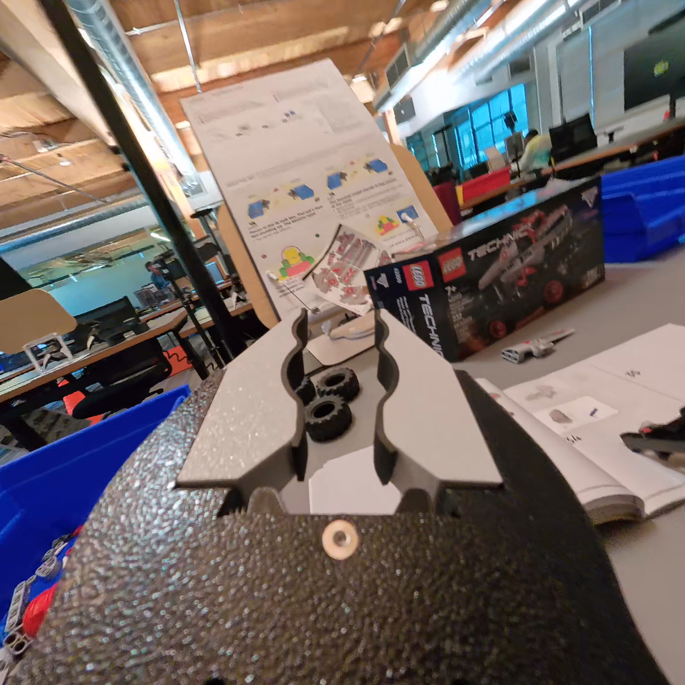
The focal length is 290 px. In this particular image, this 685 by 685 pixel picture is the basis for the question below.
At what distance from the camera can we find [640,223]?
1.272 feet

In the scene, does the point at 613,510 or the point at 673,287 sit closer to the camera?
the point at 613,510

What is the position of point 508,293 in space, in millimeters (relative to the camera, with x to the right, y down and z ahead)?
(203, -60, 352)

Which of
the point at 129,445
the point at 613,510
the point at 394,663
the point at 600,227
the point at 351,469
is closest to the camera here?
the point at 394,663

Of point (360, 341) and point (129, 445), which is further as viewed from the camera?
point (360, 341)

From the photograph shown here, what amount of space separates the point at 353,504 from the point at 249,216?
407 millimetres

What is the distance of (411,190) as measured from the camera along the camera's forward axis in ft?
1.539

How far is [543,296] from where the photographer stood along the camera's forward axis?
37.4 centimetres

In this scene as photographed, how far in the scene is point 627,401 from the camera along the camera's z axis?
223 millimetres

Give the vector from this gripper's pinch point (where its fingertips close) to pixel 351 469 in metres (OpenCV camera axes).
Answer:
(0.008, 0.130, 0.109)

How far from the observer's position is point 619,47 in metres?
4.532

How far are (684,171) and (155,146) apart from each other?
18.939 ft

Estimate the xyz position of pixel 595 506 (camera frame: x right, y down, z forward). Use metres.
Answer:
(0.132, 0.086, 0.150)

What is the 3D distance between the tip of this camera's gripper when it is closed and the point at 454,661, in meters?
0.129

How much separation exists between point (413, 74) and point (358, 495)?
6.198m

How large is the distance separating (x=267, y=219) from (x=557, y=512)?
0.463m

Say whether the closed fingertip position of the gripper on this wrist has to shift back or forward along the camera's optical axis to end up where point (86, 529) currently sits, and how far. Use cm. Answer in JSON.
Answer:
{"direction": "back", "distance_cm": 9.7}

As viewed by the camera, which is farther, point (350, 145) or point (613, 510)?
point (350, 145)

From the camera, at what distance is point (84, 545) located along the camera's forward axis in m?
0.053

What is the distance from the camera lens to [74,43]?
564mm

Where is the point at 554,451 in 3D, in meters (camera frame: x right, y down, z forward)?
(0.134, 0.068, 0.181)

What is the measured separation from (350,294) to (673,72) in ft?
23.053

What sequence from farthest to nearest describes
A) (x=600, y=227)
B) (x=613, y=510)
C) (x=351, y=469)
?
(x=600, y=227)
(x=351, y=469)
(x=613, y=510)

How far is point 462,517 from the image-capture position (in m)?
0.057

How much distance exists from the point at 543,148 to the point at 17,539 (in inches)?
209.12

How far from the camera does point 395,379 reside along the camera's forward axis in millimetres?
94

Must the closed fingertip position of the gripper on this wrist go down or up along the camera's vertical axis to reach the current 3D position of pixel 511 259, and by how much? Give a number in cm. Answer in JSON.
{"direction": "up", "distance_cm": 8.4}
